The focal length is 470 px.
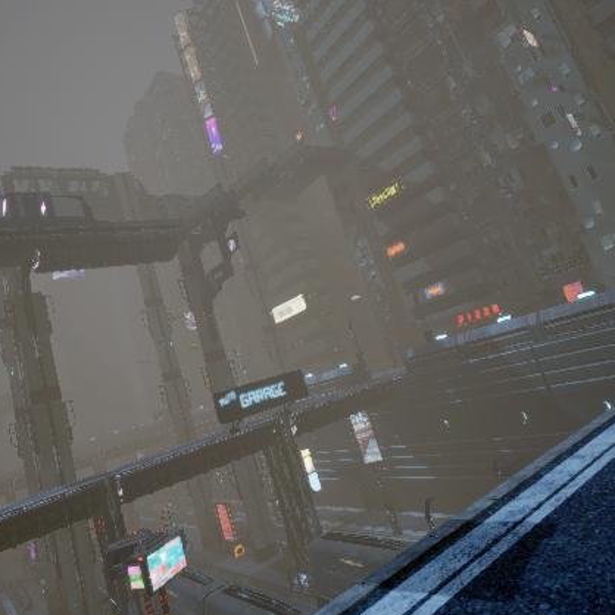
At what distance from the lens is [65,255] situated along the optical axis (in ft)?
113

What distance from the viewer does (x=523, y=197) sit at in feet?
158

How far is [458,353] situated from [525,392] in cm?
567

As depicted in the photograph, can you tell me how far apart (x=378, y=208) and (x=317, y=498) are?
34.2 m

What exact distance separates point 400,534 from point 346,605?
3963 cm

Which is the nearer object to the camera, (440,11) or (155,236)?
(155,236)

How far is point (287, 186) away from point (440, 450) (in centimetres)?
3620

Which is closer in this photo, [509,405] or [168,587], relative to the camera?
[168,587]

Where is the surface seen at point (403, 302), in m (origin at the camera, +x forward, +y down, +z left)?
(54.78, -0.78, -10.46)

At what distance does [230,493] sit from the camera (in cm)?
7162

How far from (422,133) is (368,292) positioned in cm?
1951

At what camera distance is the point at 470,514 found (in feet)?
22.0

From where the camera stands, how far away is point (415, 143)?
50.5 m

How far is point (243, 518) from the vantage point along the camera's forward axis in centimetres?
5934

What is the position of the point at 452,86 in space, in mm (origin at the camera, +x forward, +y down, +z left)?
(49831, -23135, -14727)

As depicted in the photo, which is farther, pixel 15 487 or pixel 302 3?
pixel 15 487

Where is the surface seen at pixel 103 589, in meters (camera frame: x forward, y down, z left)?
(40.69, 24.51, 17.98)

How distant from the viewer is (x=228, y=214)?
43928 mm

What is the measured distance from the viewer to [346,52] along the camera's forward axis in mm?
55119

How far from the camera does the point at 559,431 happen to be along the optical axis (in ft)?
116

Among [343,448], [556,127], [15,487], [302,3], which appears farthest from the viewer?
[15,487]

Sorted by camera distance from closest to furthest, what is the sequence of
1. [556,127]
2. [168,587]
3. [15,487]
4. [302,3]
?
[168,587] → [556,127] → [302,3] → [15,487]

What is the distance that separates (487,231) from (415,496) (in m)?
26.5
